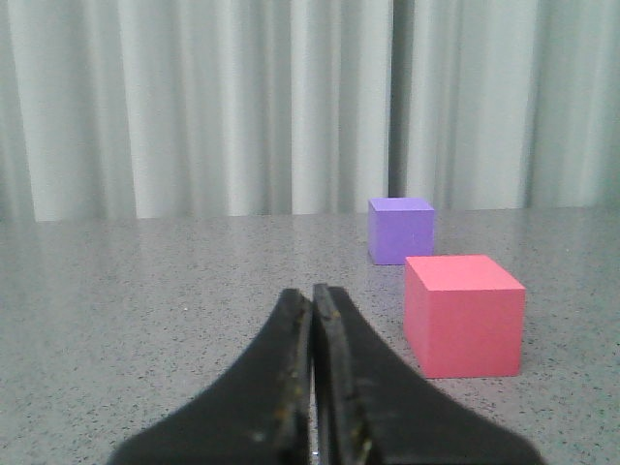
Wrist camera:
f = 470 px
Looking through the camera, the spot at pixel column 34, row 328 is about thirty-eight centimetres away.
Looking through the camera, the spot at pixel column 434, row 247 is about fifty-five centimetres away.
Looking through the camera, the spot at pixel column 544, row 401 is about twenty-eight centimetres away.
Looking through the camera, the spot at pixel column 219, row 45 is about sixty-six centimetres away.
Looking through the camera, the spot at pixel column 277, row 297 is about forty-three centimetres away.
